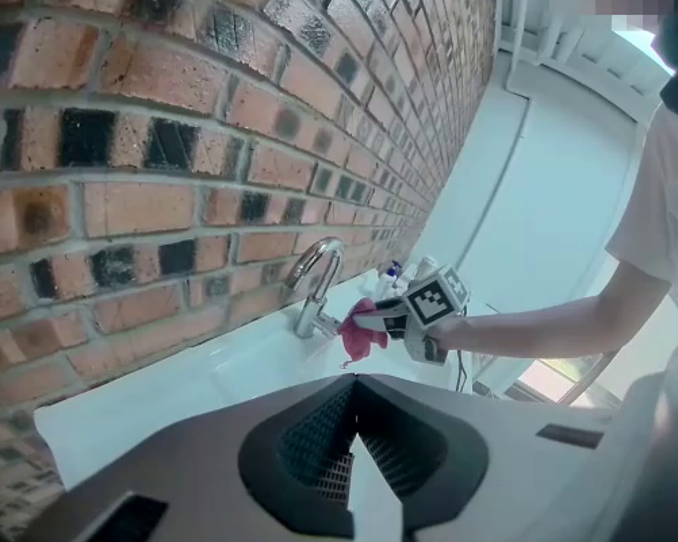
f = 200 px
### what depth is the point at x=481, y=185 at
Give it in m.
The camera sees the point at x=481, y=185 at a depth of 1.251 metres.

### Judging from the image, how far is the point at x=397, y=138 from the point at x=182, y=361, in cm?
Between the point at x=397, y=138 and the point at x=182, y=361, the distance is 66.6 centimetres.

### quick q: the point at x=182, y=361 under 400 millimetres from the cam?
Yes

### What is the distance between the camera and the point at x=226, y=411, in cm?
From the viewpoint of this photo, the point at x=226, y=411 is 6.6 centimetres away.

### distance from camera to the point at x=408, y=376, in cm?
The point at x=408, y=376 is at a depth of 56.8 centimetres.

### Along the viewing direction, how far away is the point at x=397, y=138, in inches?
The point at x=397, y=138 lies at roughly 18.4 inches from the camera.

